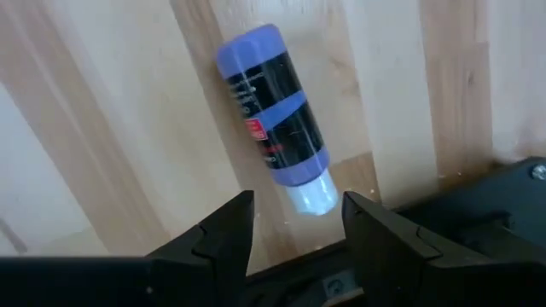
The alignment correction needed for the blue bottle at (273, 111) in the end effector's frame is 1 centimetre to the left and 3 centimetres up.
The blue bottle at (273, 111) lies ahead of the gripper tips, along the gripper axis, by 3 centimetres.
